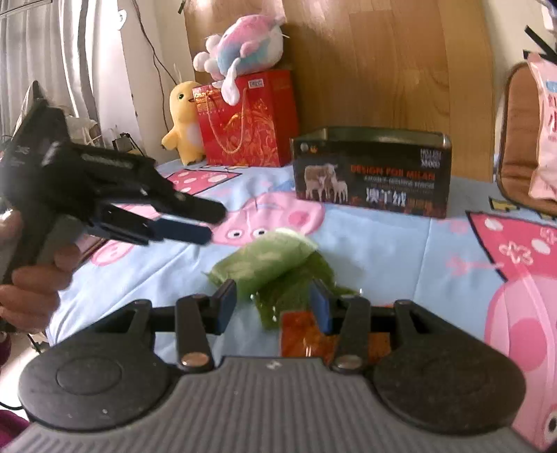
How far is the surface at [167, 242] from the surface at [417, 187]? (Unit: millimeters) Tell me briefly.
Measured point to point, the surface at [167, 242] and the surface at [417, 187] are 294 mm apart.

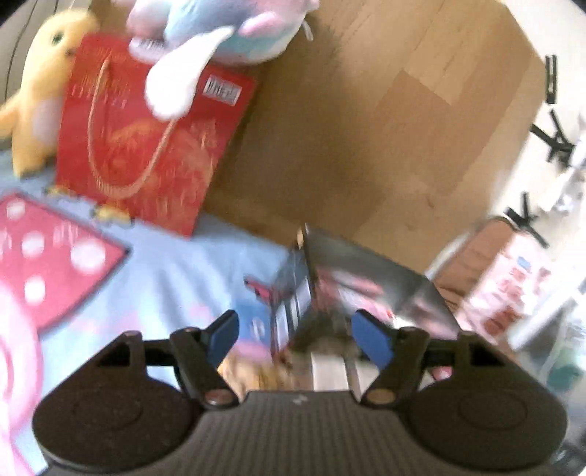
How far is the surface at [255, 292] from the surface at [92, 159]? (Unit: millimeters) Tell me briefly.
Measured point to point, the surface at [255, 292] and the surface at [92, 159] are 233 mm apart.

